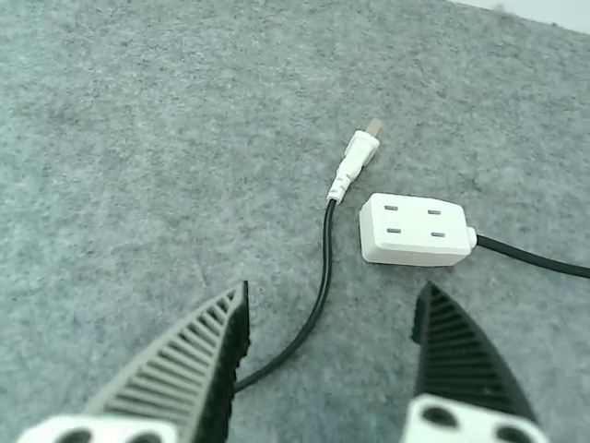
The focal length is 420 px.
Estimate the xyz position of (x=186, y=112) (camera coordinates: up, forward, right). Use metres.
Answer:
(0.053, 0.213, -0.051)

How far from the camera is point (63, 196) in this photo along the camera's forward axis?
183 millimetres

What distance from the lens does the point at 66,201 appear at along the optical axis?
0.183 metres

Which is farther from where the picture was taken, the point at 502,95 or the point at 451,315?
the point at 502,95

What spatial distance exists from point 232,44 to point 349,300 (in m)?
0.158

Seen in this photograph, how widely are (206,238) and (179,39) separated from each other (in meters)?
0.126

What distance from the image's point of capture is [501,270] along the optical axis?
204 millimetres

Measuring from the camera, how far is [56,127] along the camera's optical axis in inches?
7.87

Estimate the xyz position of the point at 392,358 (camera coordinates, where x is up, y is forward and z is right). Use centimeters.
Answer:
(-6.1, 18.0, 4.5)

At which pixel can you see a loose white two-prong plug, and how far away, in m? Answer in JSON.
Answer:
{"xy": [359, 149], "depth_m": 0.209}

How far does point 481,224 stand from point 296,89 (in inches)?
4.78

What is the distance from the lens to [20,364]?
6.13 inches

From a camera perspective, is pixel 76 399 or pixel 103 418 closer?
pixel 103 418

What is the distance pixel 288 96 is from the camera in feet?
0.740

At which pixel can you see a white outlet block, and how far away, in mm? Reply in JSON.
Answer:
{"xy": [415, 228], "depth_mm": 186}

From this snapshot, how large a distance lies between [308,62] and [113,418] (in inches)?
8.36

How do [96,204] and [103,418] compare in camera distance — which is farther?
[96,204]

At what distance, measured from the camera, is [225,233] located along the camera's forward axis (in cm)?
18.7

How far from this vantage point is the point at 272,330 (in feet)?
0.572
